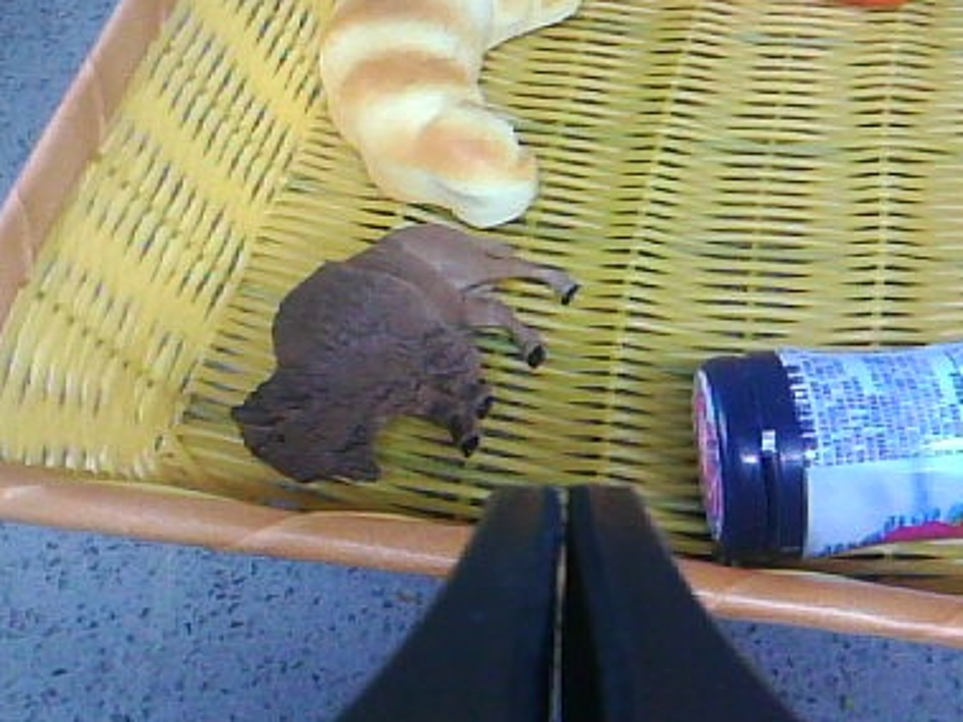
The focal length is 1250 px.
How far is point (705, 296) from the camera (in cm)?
35.4
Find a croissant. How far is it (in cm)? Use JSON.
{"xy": [407, 36], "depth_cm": 36.4}
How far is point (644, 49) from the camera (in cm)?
41.7
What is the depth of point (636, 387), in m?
0.337
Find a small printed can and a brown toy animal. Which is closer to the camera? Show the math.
Small printed can: pixel (832, 453), depth ≈ 27.3 cm
Brown toy animal: pixel (374, 347), depth ≈ 30.9 cm
Comparison: 27.3 < 30.9
Closer: small printed can
